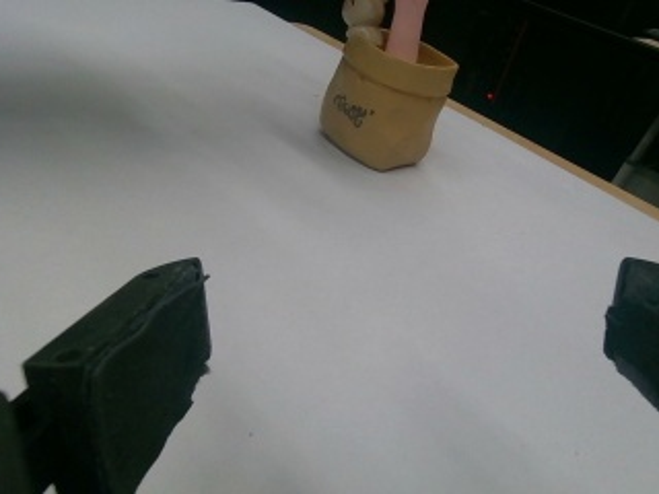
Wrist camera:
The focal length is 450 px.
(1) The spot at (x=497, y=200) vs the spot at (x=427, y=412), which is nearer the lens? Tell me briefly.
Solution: It looks like the spot at (x=427, y=412) is nearer.
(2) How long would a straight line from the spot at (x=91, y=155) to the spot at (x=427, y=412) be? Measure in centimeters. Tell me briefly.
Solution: It's about 21.9 centimeters.
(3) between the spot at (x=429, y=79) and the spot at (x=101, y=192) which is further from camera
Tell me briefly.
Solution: The spot at (x=429, y=79) is deeper.
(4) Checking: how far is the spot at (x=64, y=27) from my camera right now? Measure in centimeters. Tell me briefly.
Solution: That's 40.4 centimeters.
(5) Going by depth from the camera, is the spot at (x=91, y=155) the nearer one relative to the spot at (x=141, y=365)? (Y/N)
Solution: N
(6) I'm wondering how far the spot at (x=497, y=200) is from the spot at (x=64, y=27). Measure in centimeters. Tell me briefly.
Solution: My estimate is 39.1 centimeters.
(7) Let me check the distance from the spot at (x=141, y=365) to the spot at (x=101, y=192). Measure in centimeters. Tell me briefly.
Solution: About 19.0 centimeters, straight-line.
